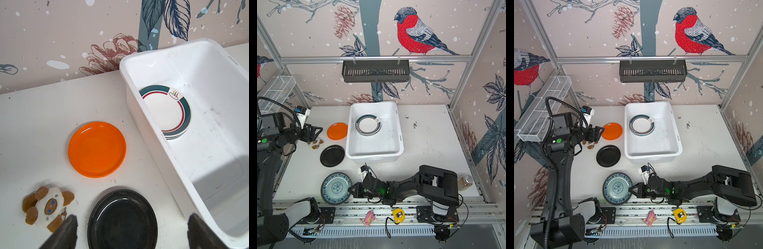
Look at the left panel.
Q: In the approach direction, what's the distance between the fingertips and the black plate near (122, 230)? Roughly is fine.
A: 15 centimetres
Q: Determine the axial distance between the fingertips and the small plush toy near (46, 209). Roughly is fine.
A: 16 centimetres
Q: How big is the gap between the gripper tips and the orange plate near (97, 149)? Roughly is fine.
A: 34 centimetres
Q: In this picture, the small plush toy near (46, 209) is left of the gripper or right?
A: left
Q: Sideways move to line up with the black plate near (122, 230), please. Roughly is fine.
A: left 2 centimetres
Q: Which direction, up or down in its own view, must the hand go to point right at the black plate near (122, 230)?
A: down
